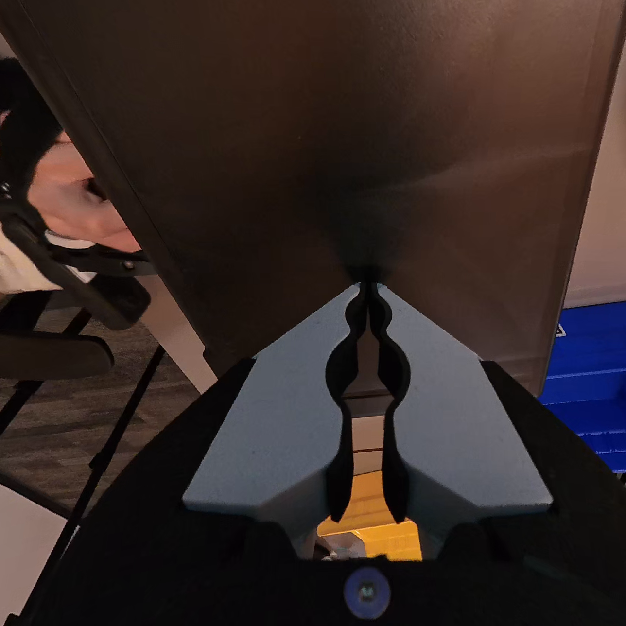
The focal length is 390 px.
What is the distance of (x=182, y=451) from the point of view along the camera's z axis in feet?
0.248

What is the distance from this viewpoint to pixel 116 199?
0.464 feet

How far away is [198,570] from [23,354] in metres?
0.685

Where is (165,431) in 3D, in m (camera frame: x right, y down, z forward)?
(-0.028, 0.023, 0.080)

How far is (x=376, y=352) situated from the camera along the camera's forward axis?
0.580 feet

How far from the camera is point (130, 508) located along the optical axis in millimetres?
67

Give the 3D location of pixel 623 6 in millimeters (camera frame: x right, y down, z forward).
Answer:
(76, -75, 87)

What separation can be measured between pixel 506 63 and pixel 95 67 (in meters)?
0.109

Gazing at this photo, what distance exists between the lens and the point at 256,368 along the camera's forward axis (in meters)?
0.094

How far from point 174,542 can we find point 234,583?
0.57 inches

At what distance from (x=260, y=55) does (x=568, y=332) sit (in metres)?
0.402

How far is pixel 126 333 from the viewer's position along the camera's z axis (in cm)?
163.6

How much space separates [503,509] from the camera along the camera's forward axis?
59 millimetres

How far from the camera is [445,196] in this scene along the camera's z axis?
0.124m

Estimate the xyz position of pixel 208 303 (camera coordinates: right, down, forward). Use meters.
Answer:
(-0.041, -0.004, 0.168)

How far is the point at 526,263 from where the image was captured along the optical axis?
0.449ft

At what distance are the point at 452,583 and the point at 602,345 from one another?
0.405 metres
